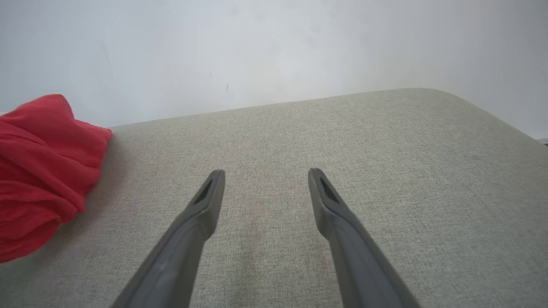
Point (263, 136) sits 27.9 centimeters from the camera.
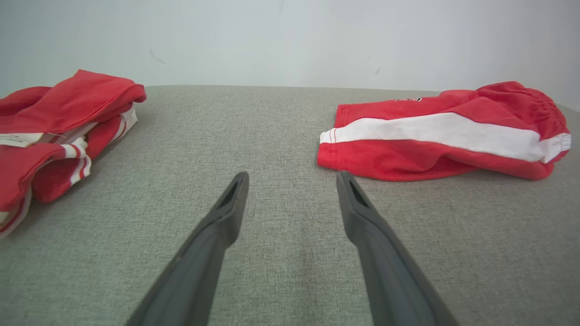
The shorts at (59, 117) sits 19.2 centimeters from the camera.
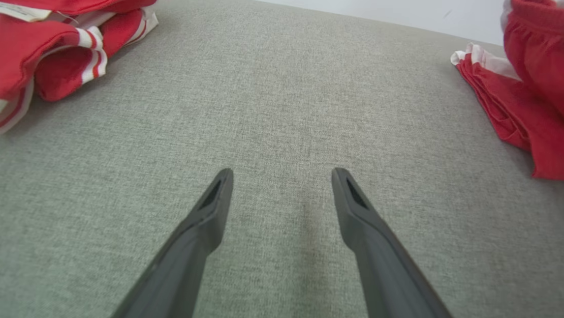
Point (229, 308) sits 10.7 centimeters from the camera.
